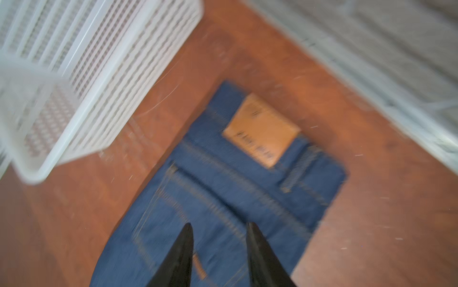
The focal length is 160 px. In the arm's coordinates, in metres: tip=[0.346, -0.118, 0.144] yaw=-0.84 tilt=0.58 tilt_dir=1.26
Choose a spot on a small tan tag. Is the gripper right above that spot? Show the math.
Small tan tag: at (260, 130)
Spot straight below the gripper: (250, 183)
Offset right in the image ≈ 0.013 m
Offset up in the image ≈ 0.065 m
Image right, in the arm's axes = (cos(yaw), sin(yaw)) = (cos(-0.84), sin(-0.84)) = (0.667, -0.745)
Image up, in the arm's axes = (-sin(yaw), cos(yaw)) = (0.745, 0.667)
Move = offset right × image right + offset up × image up = 0.013 × (0.667, -0.745) + 0.065 × (0.745, 0.667) = (0.057, 0.034) m
Target = tip + move = (0.346, -0.118) + (0.057, 0.034) = (0.403, -0.084) m
Distance to move = √(0.057² + 0.034²) = 0.066 m
Lined up (within 0.02 m)? 0.066 ≥ 0.02, so no
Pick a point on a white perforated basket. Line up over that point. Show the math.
White perforated basket: at (86, 54)
Spot straight below the gripper: (250, 183)
Offset right in the image ≈ -0.318 m
Offset up in the image ≈ 0.214 m
Image right, in the arm's axes = (cos(yaw), sin(yaw)) = (cos(-0.84), sin(-0.84)) = (0.667, -0.745)
Image up, in the arm's axes = (-sin(yaw), cos(yaw)) = (0.745, 0.667)
Move = offset right × image right + offset up × image up = -0.318 × (0.667, -0.745) + 0.214 × (0.745, 0.667) = (-0.053, 0.380) m
Target = tip + move = (0.346, -0.118) + (-0.053, 0.380) = (0.293, 0.262) m
Distance to move = √((-0.053)² + 0.380²) = 0.384 m
Lined up already (within 0.02 m)? 0.384 ≥ 0.02, so no
